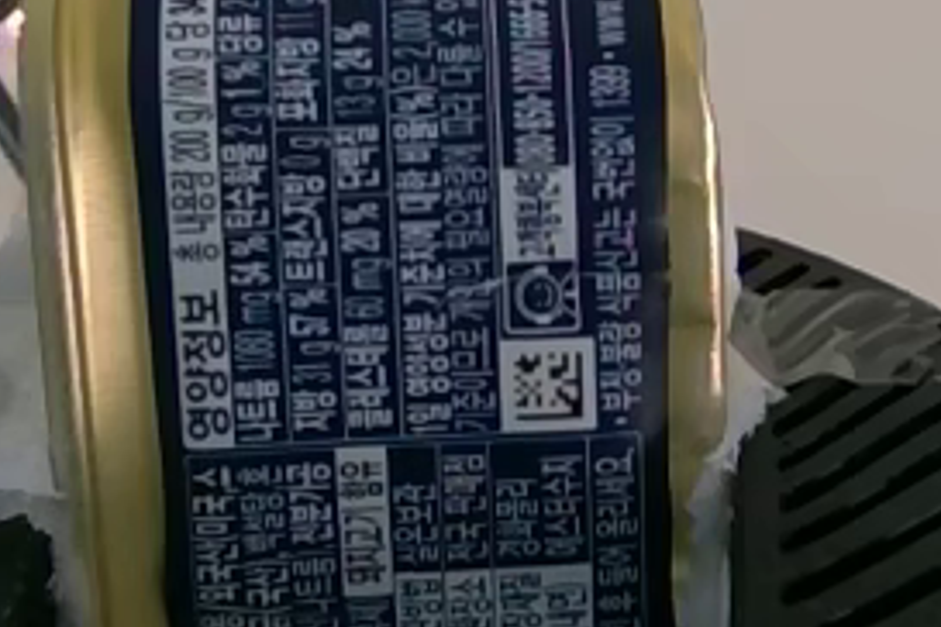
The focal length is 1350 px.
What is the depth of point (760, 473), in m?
0.096
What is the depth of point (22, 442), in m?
0.098
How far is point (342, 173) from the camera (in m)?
0.095
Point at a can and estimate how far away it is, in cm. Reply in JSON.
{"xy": [373, 198], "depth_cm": 9.5}
